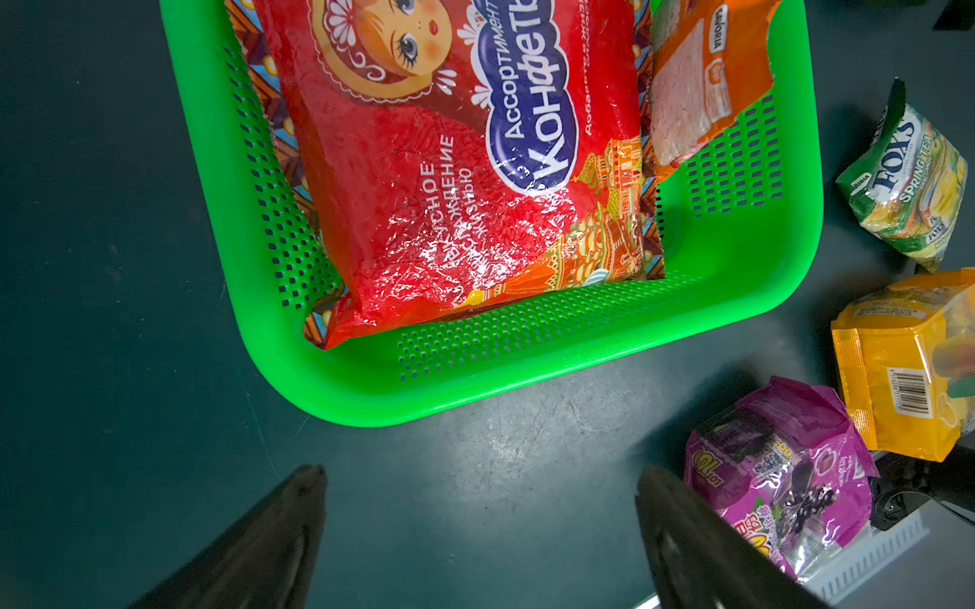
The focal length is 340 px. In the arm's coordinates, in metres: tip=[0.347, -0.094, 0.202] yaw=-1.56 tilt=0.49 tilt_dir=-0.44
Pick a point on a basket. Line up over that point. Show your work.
Basket: pixel (739, 218)
Going straight down, the gripper lands at: (445, 393)
Offset right in the image ≈ 0.241 m
Offset up in the image ≈ 0.103 m
Image right, in the arm's axes = (cos(yaw), sin(yaw)) = (cos(-1.56), sin(-1.56)) = (0.011, -1.000)
Image up, in the arm's axes = (-sin(yaw), cos(yaw)) = (1.000, 0.011)
Move = offset right · image right + offset up · image up = 0.241 · (0.011, -1.000) + 0.103 · (1.000, 0.011) = (0.106, -0.240) m
Target = tip + move = (0.347, -0.094) + (0.106, -0.240) = (0.453, -0.334) m
Distance to move = √(0.106² + (-0.240)²) = 0.262 m
Lined up already (within 0.02 m)? 0.262 ≥ 0.02, so no
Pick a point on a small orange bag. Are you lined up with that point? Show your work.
Small orange bag: pixel (712, 74)
Going straight down, the gripper lands at: (445, 393)
Offset right in the image ≈ 0.130 m
Offset up in the image ≈ 0.152 m
Image right, in the arm's axes = (cos(yaw), sin(yaw)) = (cos(-1.56), sin(-1.56)) = (0.011, -1.000)
Image up, in the arm's axes = (-sin(yaw), cos(yaw)) = (1.000, 0.011)
Move = offset right · image right + offset up · image up = 0.130 · (0.011, -1.000) + 0.152 · (1.000, 0.011) = (0.153, -0.128) m
Target = tip + move = (0.347, -0.094) + (0.153, -0.128) = (0.500, -0.222) m
Distance to move = √(0.153² + (-0.128)²) = 0.199 m
Lined up (within 0.02 m)? 0.199 ≥ 0.02, so no
